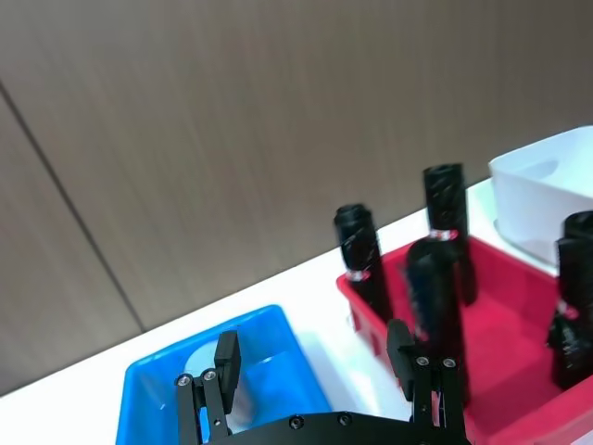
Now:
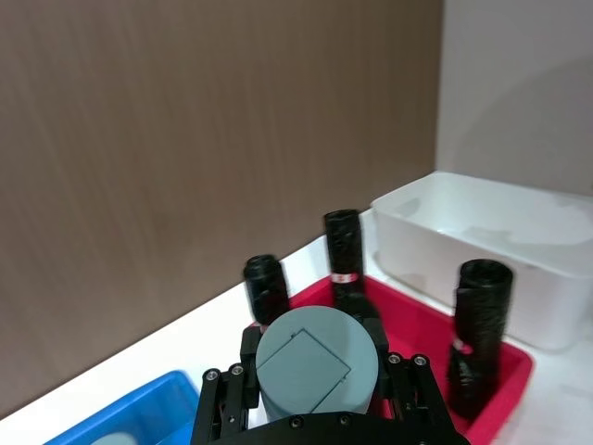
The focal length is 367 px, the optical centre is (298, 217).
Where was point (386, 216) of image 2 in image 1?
[504, 174]
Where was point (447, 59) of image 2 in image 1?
out of view
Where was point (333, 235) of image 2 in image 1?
[430, 189]
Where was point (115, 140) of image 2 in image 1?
[235, 105]
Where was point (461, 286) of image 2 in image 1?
[564, 238]
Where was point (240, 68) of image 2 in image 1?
[348, 28]
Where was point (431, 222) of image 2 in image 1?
[571, 187]
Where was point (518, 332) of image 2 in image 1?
out of view
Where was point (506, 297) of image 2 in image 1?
out of view
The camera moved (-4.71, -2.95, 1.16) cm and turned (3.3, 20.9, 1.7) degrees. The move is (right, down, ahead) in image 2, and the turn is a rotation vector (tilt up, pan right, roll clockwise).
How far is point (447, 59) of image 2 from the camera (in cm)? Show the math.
Match in image 1: out of view, so can't triangulate
Depth by eye: about 86.7 cm
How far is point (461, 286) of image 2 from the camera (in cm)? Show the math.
Match in image 1: (564, 238)
Lens distortion: small
With the camera's turn undone = (564, 238) rotated by (-3.3, -20.9, -1.7) degrees = (398, 249)
Parallax in x = 398 - 461 = -63 px
Pixels from centre = 398 - 298 = 100 px
Depth = (focal length * move right - pixels from centre * move ahead) / parallax = (367 * (-4.71) - 100 * 1.16) / (-63) = (-1728.57 - 116) / (-63) = -1844.57 / (-63) = 29.3 cm
